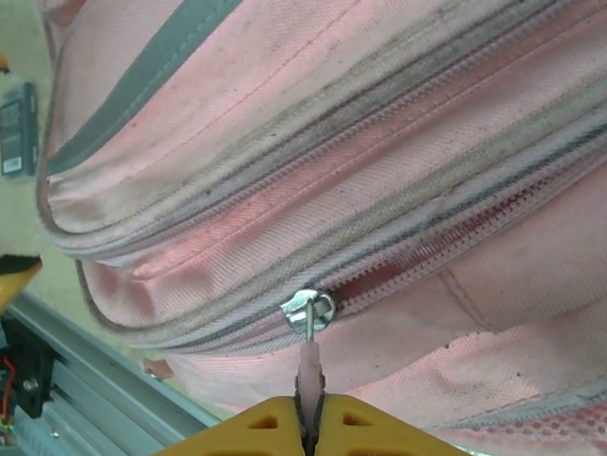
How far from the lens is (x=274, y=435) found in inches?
2.89

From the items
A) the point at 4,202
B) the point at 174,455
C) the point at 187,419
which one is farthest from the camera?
the point at 4,202

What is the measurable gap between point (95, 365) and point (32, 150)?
20.5 cm

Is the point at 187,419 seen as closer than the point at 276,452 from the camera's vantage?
No

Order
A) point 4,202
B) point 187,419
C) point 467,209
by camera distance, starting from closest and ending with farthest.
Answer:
point 467,209
point 187,419
point 4,202

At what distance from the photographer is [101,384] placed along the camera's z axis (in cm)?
38.8

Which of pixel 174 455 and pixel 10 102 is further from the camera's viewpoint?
pixel 10 102

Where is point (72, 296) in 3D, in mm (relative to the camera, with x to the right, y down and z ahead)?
(-196, 58, 410)

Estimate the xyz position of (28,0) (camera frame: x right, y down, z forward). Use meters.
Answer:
(-0.251, -0.208, 0.450)

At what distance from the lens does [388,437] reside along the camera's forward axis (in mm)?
73

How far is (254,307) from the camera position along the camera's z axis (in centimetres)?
11.5

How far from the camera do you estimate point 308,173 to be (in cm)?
11.4

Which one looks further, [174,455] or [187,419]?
[187,419]

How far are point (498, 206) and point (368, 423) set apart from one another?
5.0cm

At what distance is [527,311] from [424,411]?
0.137ft

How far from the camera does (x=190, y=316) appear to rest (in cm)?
12.6

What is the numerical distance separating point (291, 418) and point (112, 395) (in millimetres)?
350

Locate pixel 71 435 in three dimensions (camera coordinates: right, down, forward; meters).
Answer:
(-0.201, 0.180, 0.413)

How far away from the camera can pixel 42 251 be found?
0.442 meters

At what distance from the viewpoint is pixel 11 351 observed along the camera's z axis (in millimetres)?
461

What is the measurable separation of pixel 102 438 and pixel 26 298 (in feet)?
0.534

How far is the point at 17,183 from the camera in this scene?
467 millimetres

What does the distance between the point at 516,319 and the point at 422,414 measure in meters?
0.040
